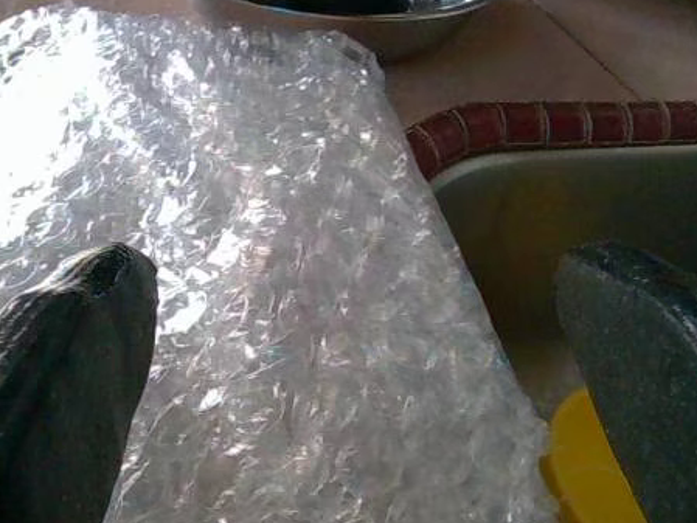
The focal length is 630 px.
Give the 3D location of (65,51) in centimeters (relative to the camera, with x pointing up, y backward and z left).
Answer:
(6.5, -18.8, 8.8)

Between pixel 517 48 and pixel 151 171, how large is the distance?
0.206 meters

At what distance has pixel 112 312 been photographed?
0.271 feet

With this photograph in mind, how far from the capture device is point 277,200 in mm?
153

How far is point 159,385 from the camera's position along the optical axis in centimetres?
11.5

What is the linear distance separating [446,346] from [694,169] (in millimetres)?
210

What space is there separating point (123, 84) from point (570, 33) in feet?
0.765

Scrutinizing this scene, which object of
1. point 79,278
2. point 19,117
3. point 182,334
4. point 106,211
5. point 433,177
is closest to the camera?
point 79,278

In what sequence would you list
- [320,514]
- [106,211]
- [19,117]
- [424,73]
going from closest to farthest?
1. [320,514]
2. [106,211]
3. [19,117]
4. [424,73]

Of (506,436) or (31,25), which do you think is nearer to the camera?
(506,436)

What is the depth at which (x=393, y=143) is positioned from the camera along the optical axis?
177mm

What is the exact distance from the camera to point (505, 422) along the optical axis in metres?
0.119

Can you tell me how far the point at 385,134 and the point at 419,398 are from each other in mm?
87

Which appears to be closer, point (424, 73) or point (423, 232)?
point (423, 232)

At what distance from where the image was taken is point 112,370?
0.080 m

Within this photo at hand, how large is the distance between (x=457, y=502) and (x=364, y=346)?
0.111 ft

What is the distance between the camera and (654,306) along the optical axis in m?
0.076

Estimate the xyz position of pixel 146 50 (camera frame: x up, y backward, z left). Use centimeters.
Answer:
(6.9, -19.9, 6.6)

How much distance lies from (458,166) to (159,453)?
0.170 metres

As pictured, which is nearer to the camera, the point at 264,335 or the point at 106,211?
the point at 264,335

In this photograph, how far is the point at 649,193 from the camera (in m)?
0.282

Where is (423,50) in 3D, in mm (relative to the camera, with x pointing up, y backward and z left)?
(94, -274, -33)

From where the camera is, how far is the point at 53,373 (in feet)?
0.217
